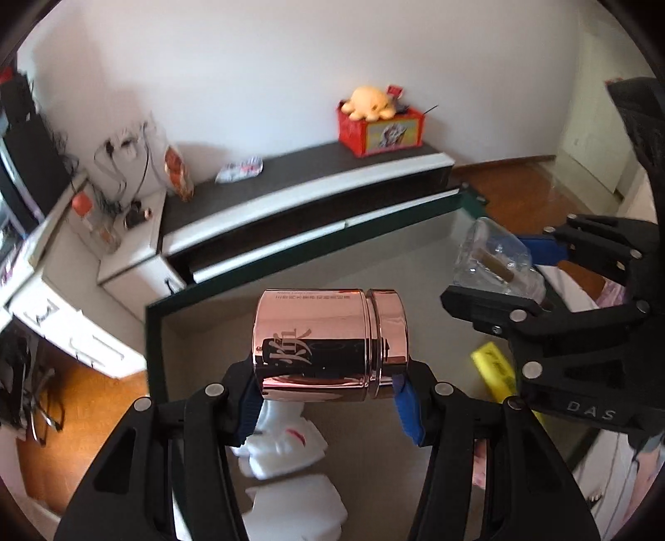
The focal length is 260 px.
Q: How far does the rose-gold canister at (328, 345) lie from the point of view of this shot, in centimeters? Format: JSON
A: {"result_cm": 7.6}
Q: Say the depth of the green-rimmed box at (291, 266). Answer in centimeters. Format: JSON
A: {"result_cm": 18.0}
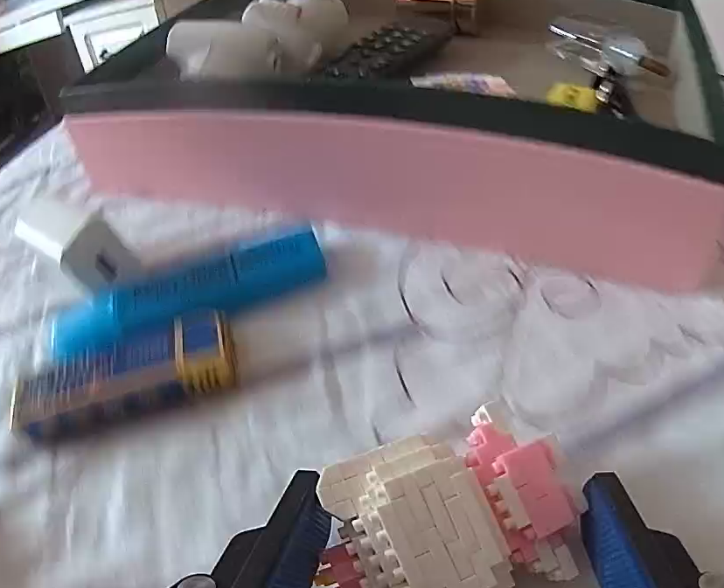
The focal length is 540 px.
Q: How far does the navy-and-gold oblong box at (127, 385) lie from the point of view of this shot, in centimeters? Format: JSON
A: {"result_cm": 14.9}
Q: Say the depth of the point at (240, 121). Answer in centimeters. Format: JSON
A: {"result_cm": 18.5}
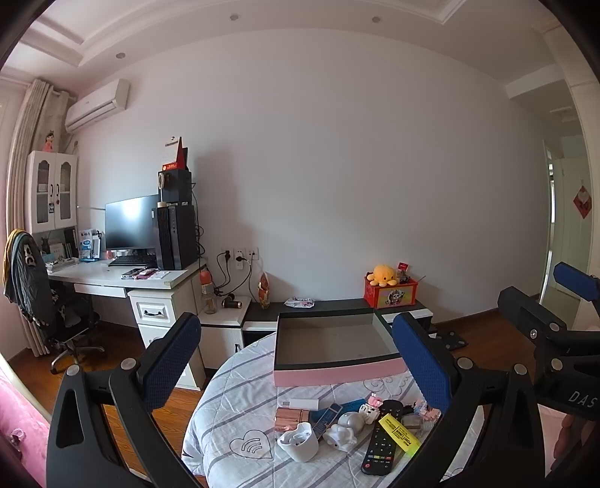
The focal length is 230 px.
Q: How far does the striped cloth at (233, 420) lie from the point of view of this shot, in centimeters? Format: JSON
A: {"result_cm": 30.1}
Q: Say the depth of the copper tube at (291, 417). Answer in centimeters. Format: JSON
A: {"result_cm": 29.4}
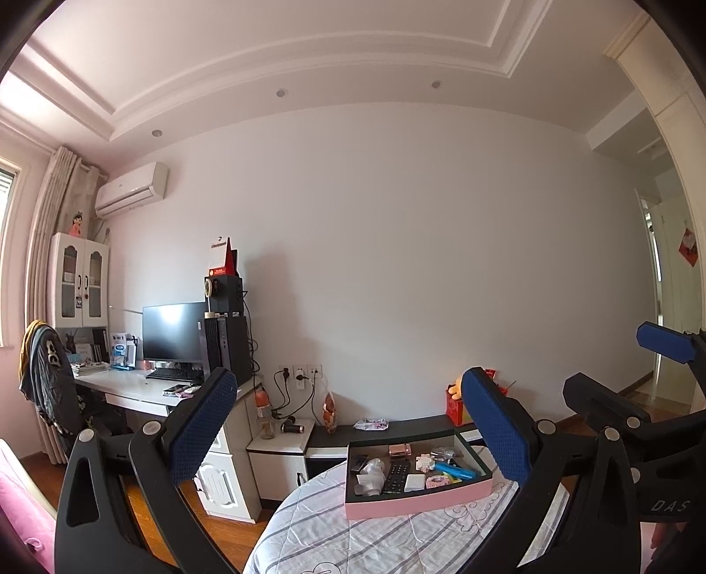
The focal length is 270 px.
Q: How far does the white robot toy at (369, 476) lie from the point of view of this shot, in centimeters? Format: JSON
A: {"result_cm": 44.3}
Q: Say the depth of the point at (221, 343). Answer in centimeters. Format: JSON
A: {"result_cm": 121.1}
